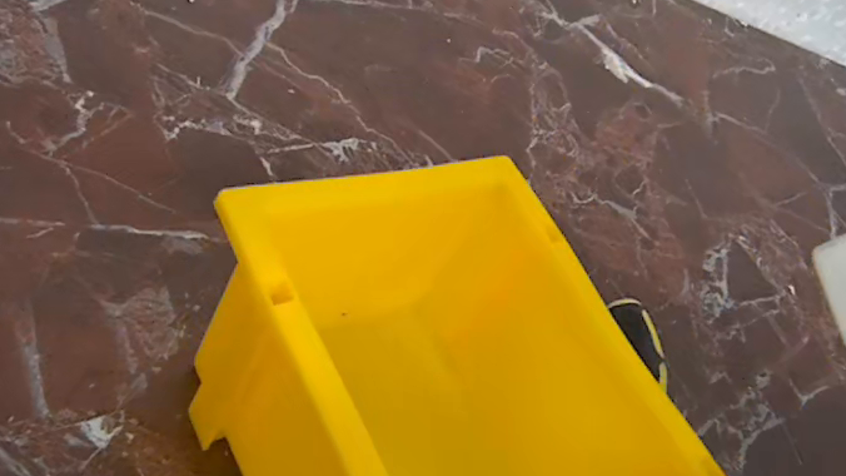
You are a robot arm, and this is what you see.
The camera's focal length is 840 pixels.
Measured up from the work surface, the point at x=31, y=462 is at 0.0cm.
